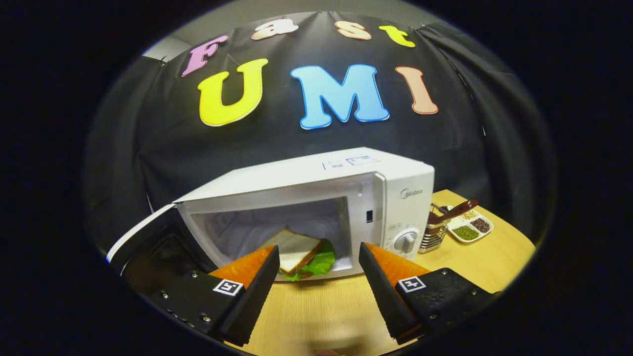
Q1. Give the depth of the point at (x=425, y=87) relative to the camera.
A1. 49.7 cm.

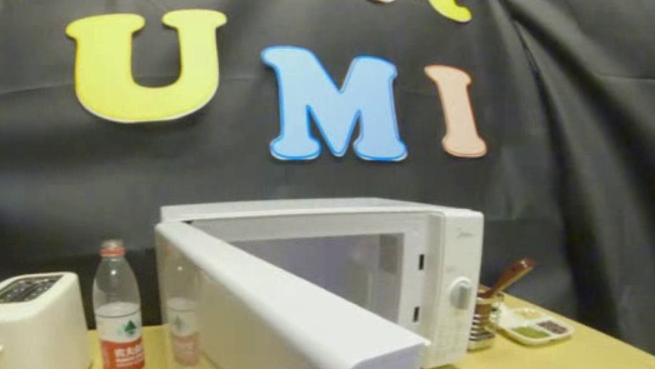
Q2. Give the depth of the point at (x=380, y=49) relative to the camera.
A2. 106.4 cm.

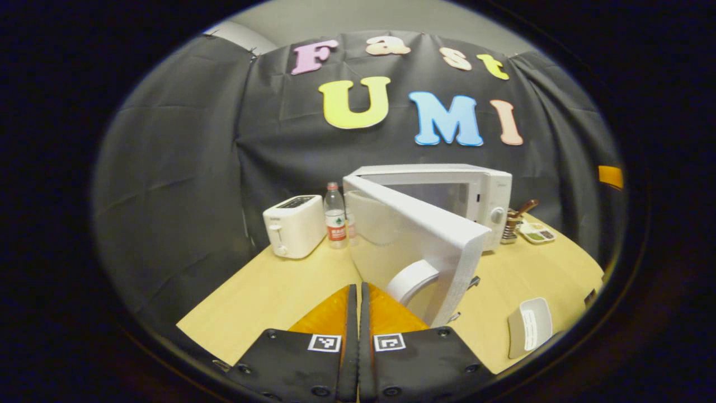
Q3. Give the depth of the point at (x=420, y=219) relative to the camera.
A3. 14.5 cm.

